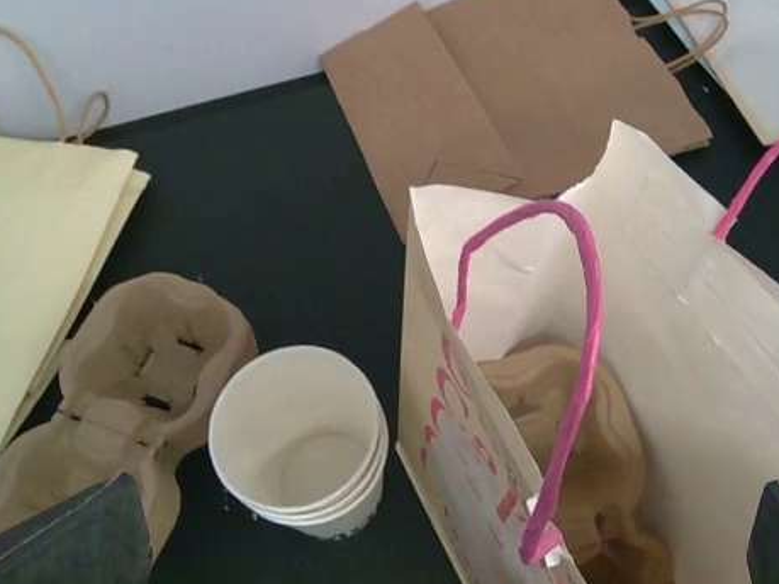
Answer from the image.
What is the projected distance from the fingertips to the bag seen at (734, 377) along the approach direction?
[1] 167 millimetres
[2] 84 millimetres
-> 1
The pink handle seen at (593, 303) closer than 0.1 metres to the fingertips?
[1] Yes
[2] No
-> 1
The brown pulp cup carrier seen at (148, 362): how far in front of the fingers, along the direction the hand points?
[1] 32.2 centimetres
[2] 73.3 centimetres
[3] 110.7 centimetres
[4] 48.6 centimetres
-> 1
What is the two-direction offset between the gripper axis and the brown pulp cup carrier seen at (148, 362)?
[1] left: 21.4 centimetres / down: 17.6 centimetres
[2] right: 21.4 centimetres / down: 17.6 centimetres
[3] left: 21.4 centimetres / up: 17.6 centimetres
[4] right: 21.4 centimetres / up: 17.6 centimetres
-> 1
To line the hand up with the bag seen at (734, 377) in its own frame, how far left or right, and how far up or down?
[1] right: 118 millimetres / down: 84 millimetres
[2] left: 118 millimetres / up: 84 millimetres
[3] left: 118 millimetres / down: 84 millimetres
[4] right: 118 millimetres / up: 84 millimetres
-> 1
